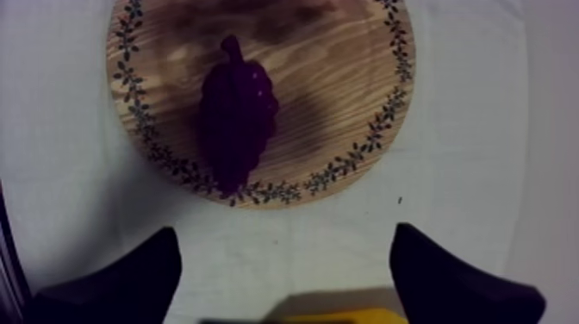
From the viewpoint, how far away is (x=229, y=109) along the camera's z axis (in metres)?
0.25

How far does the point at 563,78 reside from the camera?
0.40 m

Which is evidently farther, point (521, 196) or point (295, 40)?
point (521, 196)

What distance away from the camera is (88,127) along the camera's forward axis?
257 millimetres

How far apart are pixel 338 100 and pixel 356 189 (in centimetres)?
9.3

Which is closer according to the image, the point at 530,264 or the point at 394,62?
the point at 394,62

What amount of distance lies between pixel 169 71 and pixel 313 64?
0.13 meters

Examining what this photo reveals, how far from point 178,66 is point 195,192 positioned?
11.2cm

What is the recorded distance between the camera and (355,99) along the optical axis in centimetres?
32.2

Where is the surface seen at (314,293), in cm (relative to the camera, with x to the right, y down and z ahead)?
(1.8, 14.6, 35.6)

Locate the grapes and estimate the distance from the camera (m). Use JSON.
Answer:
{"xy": [238, 112], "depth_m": 0.253}

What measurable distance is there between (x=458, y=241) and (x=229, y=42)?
0.37 meters

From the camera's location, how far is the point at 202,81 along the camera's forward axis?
28.0cm

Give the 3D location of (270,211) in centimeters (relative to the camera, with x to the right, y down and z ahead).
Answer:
(-2.7, 4.7, 32.2)

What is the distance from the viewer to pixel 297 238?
33.6 centimetres

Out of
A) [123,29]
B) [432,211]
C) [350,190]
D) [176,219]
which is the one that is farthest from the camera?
[432,211]

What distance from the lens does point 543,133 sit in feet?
1.31

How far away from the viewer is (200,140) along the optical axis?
28.4 cm

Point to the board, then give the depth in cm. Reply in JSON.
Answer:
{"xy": [336, 77], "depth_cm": 31.4}

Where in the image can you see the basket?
(345, 317)
